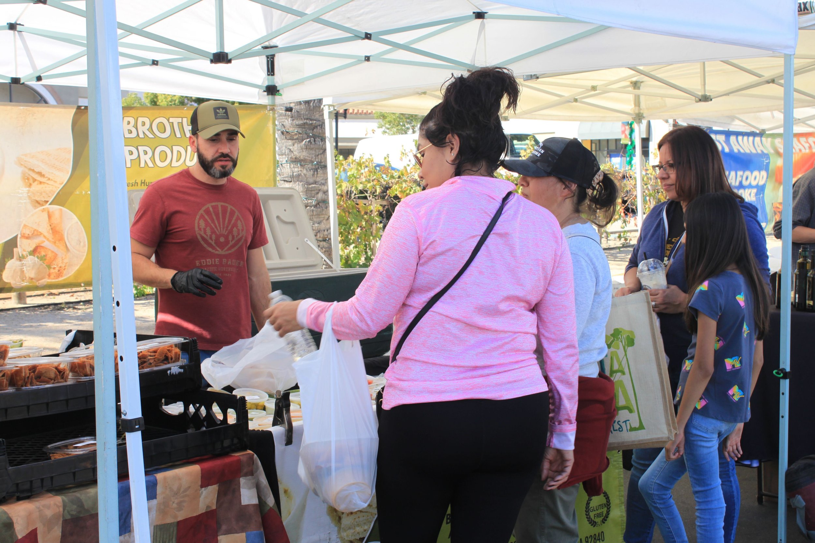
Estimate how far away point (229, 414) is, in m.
2.160
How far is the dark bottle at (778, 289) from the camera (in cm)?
352.9
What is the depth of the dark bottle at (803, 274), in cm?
324.8
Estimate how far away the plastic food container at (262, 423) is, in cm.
210.2
